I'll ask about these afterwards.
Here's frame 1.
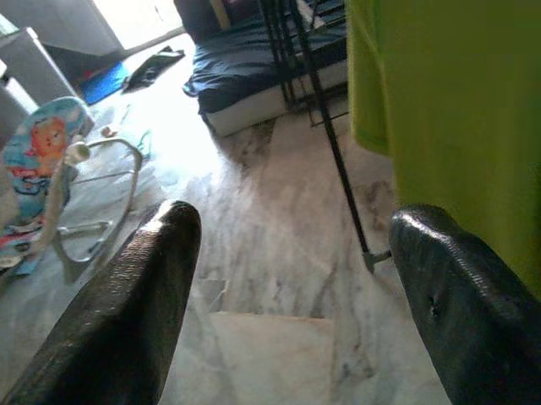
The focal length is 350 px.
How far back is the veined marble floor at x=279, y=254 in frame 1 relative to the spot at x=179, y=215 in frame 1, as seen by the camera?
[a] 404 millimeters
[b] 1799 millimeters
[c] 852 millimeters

c

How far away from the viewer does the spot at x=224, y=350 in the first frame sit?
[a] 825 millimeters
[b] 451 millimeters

a

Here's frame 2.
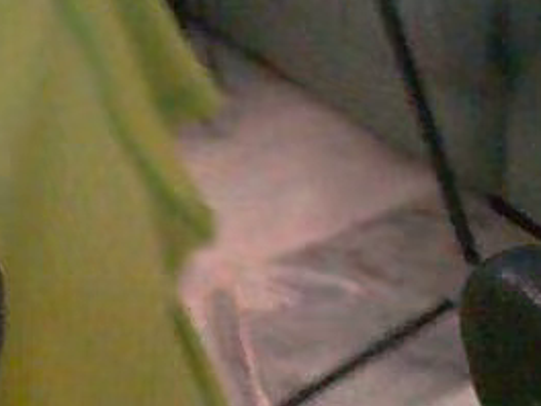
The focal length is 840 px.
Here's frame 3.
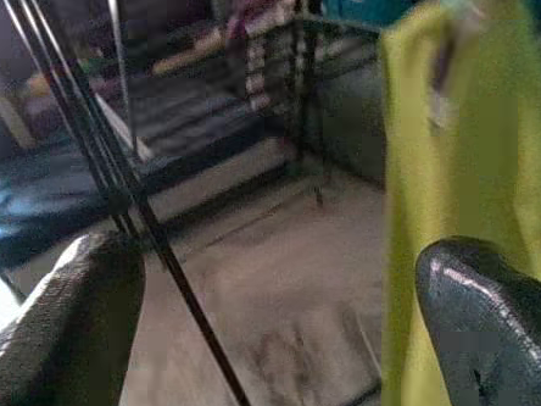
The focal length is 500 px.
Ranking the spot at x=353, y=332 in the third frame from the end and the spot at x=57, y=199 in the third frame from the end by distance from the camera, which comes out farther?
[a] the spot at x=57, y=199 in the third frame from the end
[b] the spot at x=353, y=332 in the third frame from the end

a

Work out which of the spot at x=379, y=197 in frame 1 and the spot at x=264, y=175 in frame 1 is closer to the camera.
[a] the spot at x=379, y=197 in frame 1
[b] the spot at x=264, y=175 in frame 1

a

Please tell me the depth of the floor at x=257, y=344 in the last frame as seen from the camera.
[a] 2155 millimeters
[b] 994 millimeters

b

